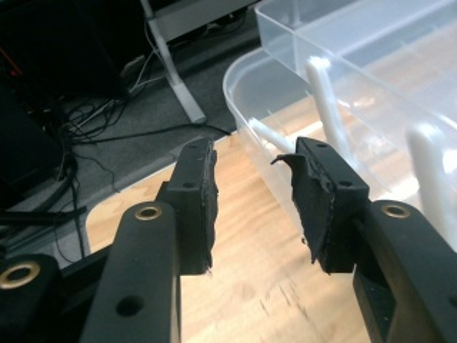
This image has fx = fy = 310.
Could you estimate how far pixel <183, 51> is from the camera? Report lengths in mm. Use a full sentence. Looking through the camera, pixel <183, 51> is about 1889 millimeters away.
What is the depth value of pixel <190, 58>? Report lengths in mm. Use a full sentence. The depth of pixel <190, 58> is 1824 millimeters.
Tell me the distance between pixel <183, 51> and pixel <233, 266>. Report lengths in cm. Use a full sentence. The 3D distance between pixel <183, 51> and pixel <233, 266> comes to 181.8 centimeters.
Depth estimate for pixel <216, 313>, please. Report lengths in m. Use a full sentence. The range from the camera to pixel <216, 313> is 0.264 meters.
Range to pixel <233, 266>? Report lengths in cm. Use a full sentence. Pixel <233, 266> is at a depth of 28.8 centimeters.
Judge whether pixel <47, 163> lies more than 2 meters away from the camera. No
